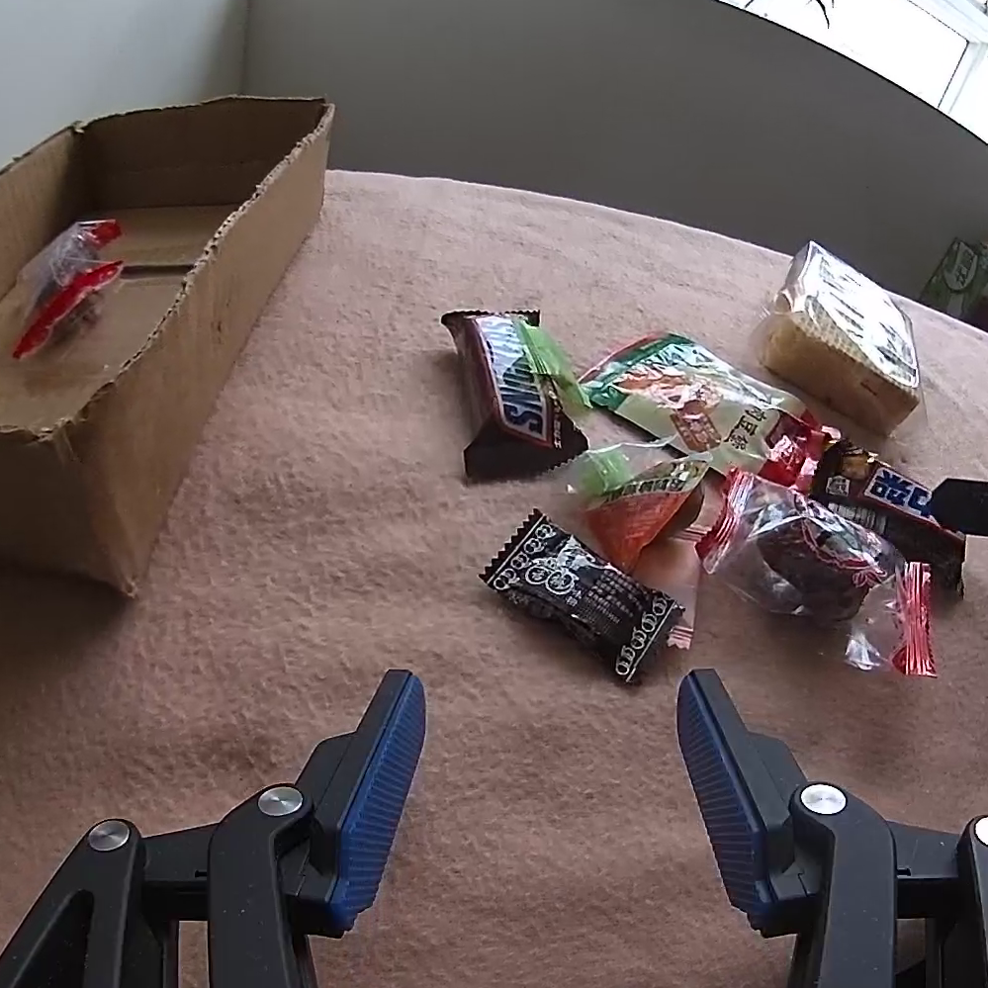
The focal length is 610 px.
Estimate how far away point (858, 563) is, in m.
0.164
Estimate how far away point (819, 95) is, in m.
0.613
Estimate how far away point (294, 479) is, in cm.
16.8
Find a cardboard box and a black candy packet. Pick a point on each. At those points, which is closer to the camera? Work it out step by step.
Cardboard box: pixel (54, 460), depth ≈ 9.1 cm
Black candy packet: pixel (543, 571), depth ≈ 16.3 cm
Depths: 9.1 < 16.3
Closer to the camera: cardboard box
